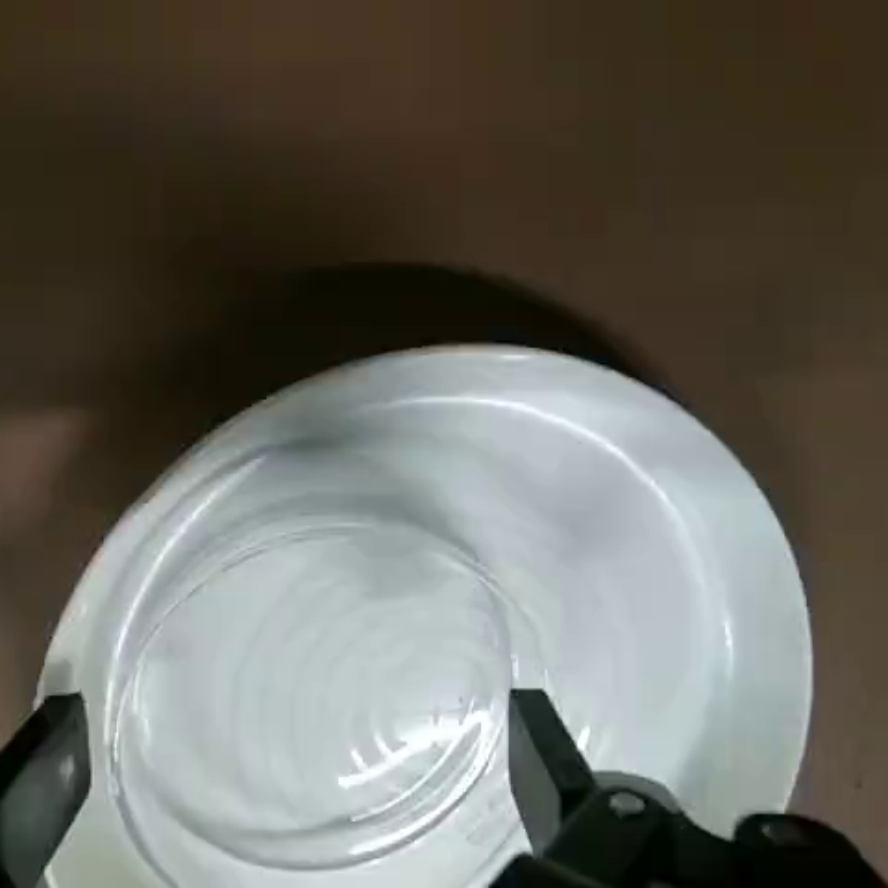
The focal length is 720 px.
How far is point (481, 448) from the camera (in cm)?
16.6
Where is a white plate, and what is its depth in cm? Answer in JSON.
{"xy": [629, 544], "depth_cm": 17.8}
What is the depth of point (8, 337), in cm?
14.8
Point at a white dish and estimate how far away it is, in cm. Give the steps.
Position in the image: (539, 500)
Edge pixels: (55, 633), (804, 603)
Apparent span = √((804 − 55)² + (633 − 603)²) = 750 px
Physical span ≈ 17.7 cm
Distance from the camera = focal length × physical span / apparent span = 720 × 17.7 / 750 = 17.0 cm
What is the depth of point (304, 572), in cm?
16.5
